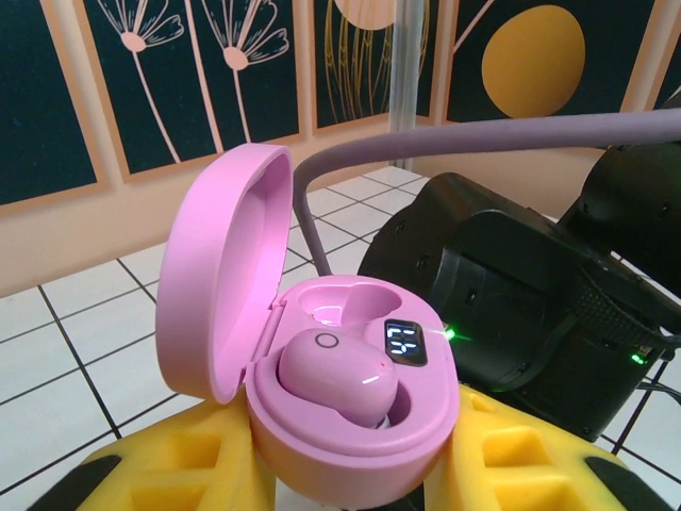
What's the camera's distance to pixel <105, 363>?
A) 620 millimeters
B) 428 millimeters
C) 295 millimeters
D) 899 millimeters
B

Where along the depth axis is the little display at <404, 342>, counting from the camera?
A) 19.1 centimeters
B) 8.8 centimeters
B

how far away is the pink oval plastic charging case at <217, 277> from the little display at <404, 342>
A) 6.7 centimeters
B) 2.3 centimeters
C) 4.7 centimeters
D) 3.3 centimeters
C

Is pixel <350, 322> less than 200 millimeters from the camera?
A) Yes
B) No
A

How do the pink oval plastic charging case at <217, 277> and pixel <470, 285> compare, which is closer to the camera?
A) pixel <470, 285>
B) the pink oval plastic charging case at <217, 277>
B

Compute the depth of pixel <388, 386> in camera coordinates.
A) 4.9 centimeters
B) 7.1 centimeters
B

